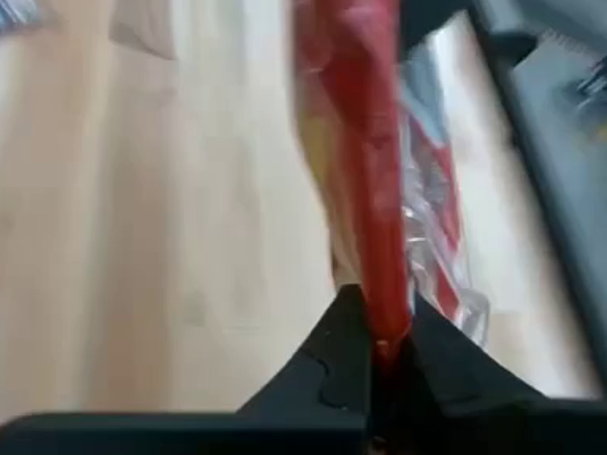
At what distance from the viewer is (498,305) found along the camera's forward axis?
1.155 ft

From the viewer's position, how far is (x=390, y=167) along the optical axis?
8.6 centimetres

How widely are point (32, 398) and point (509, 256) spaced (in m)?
0.323

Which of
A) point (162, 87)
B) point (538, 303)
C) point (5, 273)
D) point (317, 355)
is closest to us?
point (317, 355)

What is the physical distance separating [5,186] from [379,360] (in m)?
0.202

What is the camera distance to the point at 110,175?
0.249 m

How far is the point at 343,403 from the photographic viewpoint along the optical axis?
61 mm

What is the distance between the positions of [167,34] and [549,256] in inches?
13.08

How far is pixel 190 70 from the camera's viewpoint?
304 millimetres

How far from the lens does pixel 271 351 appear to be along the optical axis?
0.251 meters

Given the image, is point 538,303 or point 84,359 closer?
point 84,359

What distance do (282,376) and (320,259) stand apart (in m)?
0.224

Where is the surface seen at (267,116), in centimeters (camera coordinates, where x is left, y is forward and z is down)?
(2.2, 31.8, -6.9)

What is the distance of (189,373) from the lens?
0.226 metres

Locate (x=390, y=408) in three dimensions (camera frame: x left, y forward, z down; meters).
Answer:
(-0.014, 0.081, 0.029)

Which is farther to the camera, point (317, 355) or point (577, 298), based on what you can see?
point (577, 298)

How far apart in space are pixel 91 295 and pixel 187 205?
67mm

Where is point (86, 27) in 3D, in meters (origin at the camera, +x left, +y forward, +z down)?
(0.119, 0.280, -0.109)

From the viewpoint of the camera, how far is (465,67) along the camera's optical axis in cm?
48.1

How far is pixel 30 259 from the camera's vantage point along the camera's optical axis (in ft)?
0.702

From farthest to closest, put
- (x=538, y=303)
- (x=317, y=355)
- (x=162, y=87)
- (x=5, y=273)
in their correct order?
(x=538, y=303) > (x=162, y=87) > (x=5, y=273) > (x=317, y=355)

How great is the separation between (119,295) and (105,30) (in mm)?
154

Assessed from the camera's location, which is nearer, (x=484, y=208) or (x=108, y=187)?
(x=108, y=187)
